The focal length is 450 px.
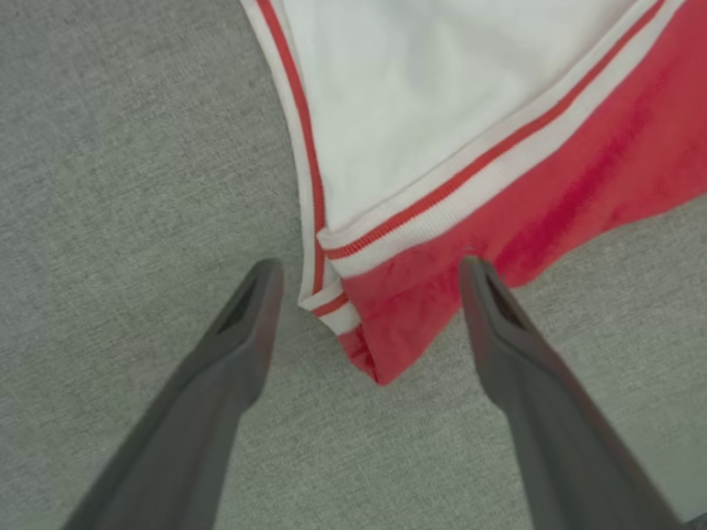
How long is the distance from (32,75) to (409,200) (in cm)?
12.4

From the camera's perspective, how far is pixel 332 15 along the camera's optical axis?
12.9 cm

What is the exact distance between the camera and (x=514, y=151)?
124 millimetres

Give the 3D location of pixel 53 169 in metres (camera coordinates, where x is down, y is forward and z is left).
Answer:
(-0.031, 0.140, 0.096)

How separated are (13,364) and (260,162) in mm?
113

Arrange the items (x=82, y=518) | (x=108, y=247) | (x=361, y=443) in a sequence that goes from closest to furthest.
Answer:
1. (x=82, y=518)
2. (x=108, y=247)
3. (x=361, y=443)

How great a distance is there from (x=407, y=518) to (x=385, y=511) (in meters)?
0.010

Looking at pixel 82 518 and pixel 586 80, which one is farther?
pixel 586 80

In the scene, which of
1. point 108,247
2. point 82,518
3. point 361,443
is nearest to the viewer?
point 82,518

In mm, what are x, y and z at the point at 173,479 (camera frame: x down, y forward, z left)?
(30, 64, 25)

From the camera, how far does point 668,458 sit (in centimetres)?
18.6

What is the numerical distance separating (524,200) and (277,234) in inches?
3.09

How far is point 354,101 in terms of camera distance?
0.132m

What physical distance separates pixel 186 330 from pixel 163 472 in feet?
0.313

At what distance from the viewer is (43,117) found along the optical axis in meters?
0.136

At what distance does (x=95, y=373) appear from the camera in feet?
0.513

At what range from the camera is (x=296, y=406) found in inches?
6.43

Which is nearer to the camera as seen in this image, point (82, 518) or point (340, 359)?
point (82, 518)

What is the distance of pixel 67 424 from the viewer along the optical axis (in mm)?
161

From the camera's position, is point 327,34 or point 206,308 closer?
point 327,34

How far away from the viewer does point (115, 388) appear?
158 millimetres

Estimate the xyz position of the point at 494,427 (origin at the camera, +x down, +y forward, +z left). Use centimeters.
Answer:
(6.2, 17.3, -5.4)
